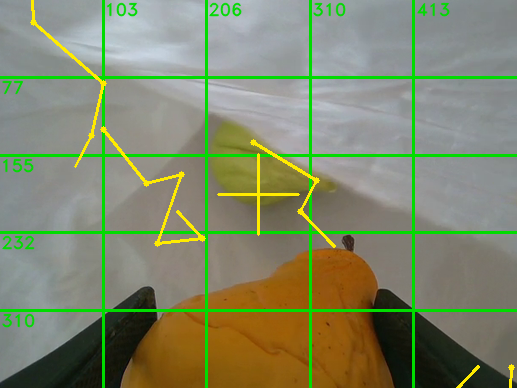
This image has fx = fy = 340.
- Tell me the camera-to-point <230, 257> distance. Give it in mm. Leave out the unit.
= 256
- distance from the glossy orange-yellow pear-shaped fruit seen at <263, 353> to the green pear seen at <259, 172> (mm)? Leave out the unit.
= 134
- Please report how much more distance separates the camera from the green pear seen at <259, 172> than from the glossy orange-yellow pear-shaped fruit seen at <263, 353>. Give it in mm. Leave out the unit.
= 126
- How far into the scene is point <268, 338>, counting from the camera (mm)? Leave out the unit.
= 73
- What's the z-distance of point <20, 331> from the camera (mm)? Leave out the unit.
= 321
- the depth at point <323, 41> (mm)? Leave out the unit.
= 268
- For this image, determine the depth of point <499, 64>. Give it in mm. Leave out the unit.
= 197
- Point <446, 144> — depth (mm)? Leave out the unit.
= 201
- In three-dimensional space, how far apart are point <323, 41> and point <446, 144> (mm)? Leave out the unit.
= 130
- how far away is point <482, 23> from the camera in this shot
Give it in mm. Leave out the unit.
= 209
